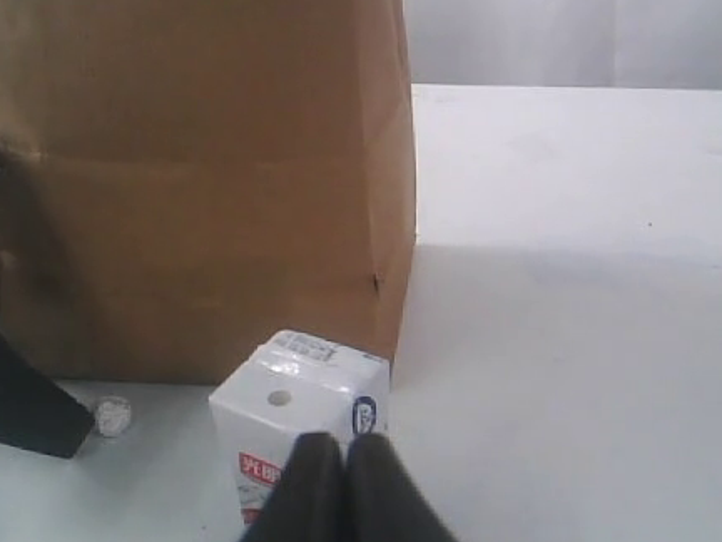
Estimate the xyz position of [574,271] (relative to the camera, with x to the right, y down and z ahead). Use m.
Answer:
(0.120, 0.001, 0.470)

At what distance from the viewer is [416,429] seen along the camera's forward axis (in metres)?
0.372

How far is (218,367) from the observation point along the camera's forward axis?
390 mm

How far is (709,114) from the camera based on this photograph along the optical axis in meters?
0.628

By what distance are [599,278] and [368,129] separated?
206 millimetres

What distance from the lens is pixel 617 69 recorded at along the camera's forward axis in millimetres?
770

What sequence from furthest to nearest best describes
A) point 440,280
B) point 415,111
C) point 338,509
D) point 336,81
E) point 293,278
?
point 415,111
point 440,280
point 293,278
point 336,81
point 338,509

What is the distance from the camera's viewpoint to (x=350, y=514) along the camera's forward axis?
0.311 feet

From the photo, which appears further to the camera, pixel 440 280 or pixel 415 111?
pixel 415 111

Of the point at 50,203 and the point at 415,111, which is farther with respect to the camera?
the point at 415,111

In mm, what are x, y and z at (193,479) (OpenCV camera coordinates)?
(-73, 91, 356)

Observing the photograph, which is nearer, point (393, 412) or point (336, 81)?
point (336, 81)

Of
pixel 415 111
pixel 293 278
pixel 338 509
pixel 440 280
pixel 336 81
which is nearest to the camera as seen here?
pixel 338 509

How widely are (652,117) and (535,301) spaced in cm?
25.8

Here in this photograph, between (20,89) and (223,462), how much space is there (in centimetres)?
17.6

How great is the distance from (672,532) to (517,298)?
16.3 cm

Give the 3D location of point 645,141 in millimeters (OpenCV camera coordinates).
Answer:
(203, -92, 601)

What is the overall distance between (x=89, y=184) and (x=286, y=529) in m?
0.266

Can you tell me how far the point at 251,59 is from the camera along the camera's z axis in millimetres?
283

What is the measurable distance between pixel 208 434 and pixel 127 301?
71 millimetres

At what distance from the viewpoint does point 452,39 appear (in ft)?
2.625

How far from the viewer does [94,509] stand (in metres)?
0.345

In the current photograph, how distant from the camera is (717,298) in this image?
43.9 centimetres
